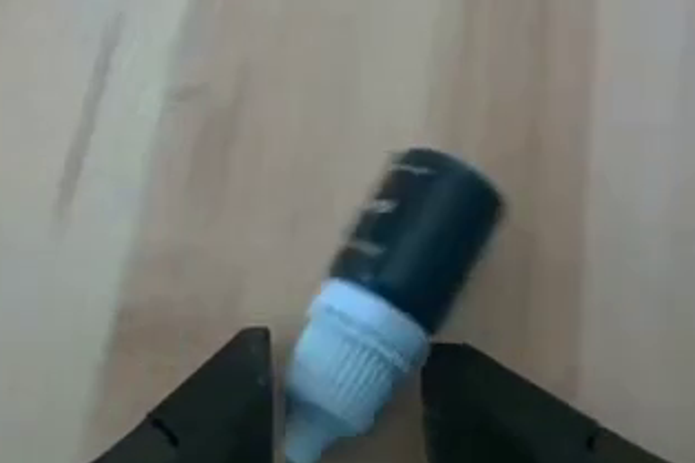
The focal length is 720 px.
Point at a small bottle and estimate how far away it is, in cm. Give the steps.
Pixel: (406, 258)
Endpoints: (323, 284), (428, 341)
Size in the image = √((428 - 323)² + (341 - 284)²) = 119 px
Real size ≈ 1.6 cm
Depth = focal length · real size / size in the image = 720 · 1.6 / 119 = 9.7 cm
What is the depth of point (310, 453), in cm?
10.4
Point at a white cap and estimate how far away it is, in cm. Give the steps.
Pixel: (361, 346)
Endpoints: (294, 353), (377, 409)
Size in the image = √((377 - 294)² + (409 - 353)²) = 100 px
Real size ≈ 1.4 cm
Depth = focal length · real size / size in the image = 720 · 1.4 / 100 = 10.1 cm
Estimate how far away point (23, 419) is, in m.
0.106
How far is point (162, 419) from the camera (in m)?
0.075
